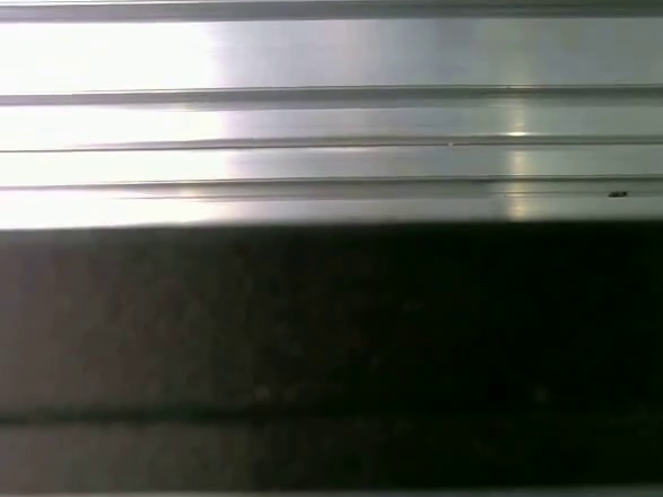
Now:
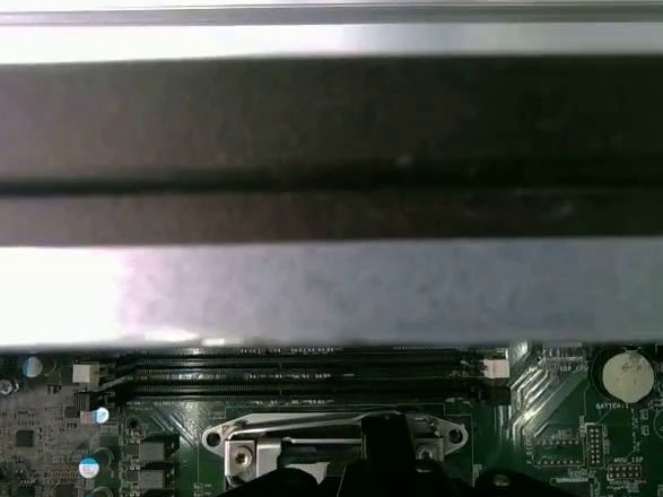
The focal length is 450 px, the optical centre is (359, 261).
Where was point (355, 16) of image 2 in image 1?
[365, 11]
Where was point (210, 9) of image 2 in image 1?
[211, 3]
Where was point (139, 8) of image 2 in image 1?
[135, 2]
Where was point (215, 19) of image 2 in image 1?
[216, 14]
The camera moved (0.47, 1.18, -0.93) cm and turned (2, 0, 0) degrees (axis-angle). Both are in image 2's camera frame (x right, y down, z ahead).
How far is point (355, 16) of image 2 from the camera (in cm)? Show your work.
Same point in image 1: (365, 11)
Lens distortion: small
Without the rotation = (365, 11) rotated by (-2, 0, 0) degrees = (365, 31)
Parallax in y = 31 - 16 = 15 px
Pixels from centre = 31 - 261 = -230 px
Depth = (focal length × move down - pixels from centre × move ahead) / parallax = (450 × 1.18 - (-230) × (-0.93)) / 15 = (531 - 213.9) / 15 = 317.1 / 15 = 21.1 cm
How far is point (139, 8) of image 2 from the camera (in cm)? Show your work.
Same point in image 1: (135, 2)
Lens distortion: small
Without the rotation = (135, 2) rotated by (-2, 0, 0) degrees = (139, 23)
Parallax in y = 23 - 8 = 15 px
Pixels from centre = 23 - 261 = -238 px
Depth = (focal length × move down - pixels from centre × move ahead) / parallax = (450 × 1.18 - (-238) × (-0.93)) / 15 = (531 - 221.34) / 15 = 309.66 / 15 = 20.6 cm
